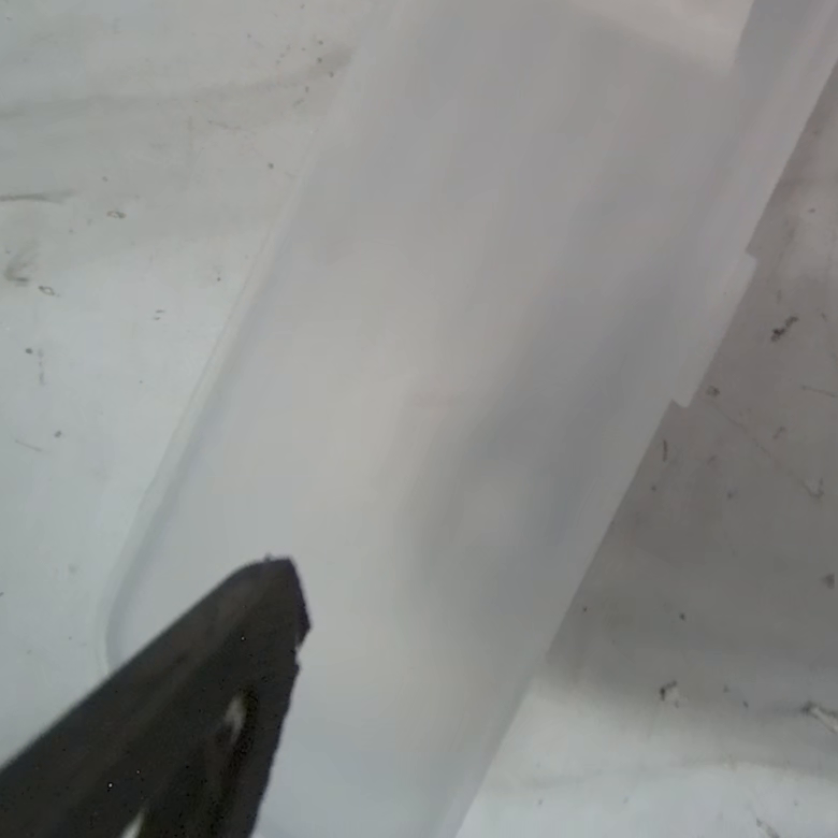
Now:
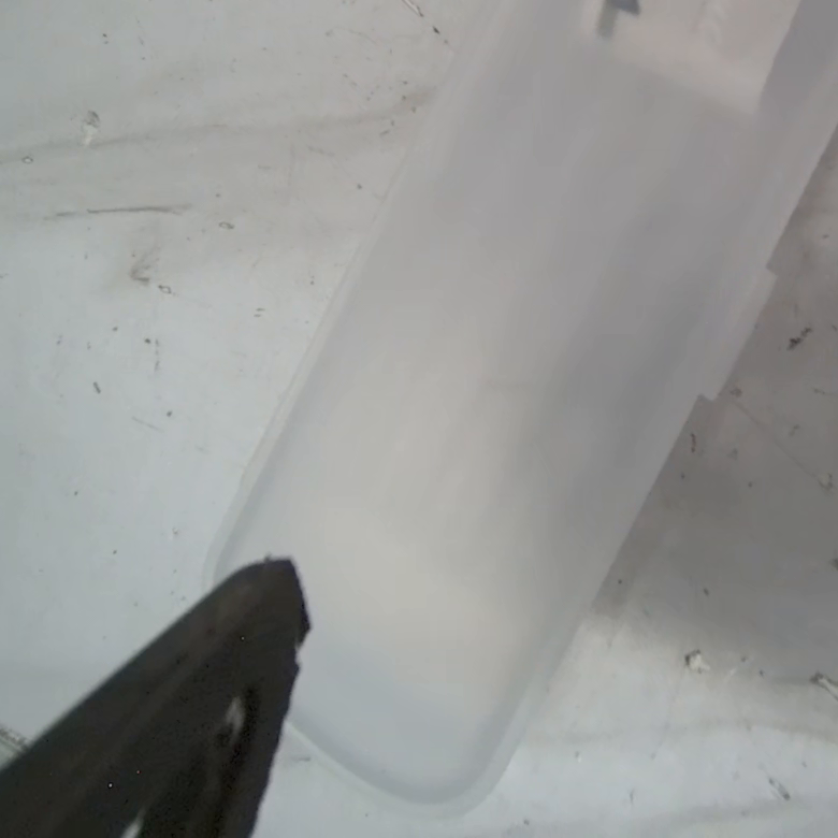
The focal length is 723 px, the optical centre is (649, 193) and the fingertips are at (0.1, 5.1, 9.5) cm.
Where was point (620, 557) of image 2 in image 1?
[584, 583]
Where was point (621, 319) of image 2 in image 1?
[579, 314]
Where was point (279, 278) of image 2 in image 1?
[180, 275]
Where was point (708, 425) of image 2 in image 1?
[682, 431]
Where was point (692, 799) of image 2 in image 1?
out of view
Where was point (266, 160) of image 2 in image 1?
[160, 137]
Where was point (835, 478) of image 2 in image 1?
[826, 485]
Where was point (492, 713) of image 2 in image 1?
[446, 758]
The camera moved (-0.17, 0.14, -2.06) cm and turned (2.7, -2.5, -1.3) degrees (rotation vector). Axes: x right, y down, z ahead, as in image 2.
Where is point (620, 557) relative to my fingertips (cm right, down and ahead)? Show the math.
Match in image 1: (584, 583)
Lens distortion: small
With the camera's turn undone = (584, 583) rotated by (-2.7, 2.5, 1.3) degrees = (605, 626)
Shift in y = 626 − 557 = 69 px
Pixels from centre = 626 − 193 = 433 px
Depth = (focal length × move down − pixels from centre × move ahead) ÷ shift = (723 × 0.14 − 433 × (-2.06)) ÷ 69 = (101.22 − (-891.98)) ÷ 69 = 993.2 ÷ 69 = 14.4 cm
Right of the camera ≈ -0.6 cm
Down from the camera ≈ 6.8 cm
From the fingertips = (right, down, depth) − fingertips = (-0.6, 6.8, 14.4) − (0.1, 5.1, 9.5) = (-0.7, 1.7, 4.9) cm
Between the fingers? no
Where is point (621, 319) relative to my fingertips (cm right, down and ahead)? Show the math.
Match in image 1: (579, 314)
Lens distortion: small
With the camera's turn undone = (579, 314) rotated by (-2.7, 2.5, 1.3) degrees = (607, 348)
Shift in y = 348 − 319 = 29 px
Pixels from centre = 348 − 193 = 155 px
Depth = (focal length × move down − pixels from centre × move ahead) ÷ shift = (723 × 0.14 − 155 × (-2.06)) ÷ 29 = (101.22 − (-319.3)) ÷ 29 = 420.52 ÷ 29 = 14.5 cm
Right of the camera = (x − centre x) × depth ÷ focal length = (621 − 649) × 14.5 ÷ 723 = -0.6 cm
Down from the camera = (y − centre y) × depth ÷ focal length = (319 − 193) × 14.5 ÷ 723 = 2.5 cm
From the fingertips = (right, down, depth) − fingertips = (-0.6, 2.5, 14.5) − (0.1, 5.1, 9.5) = (-0.7, -2.6, 5.0) cm
Between the fingers? no
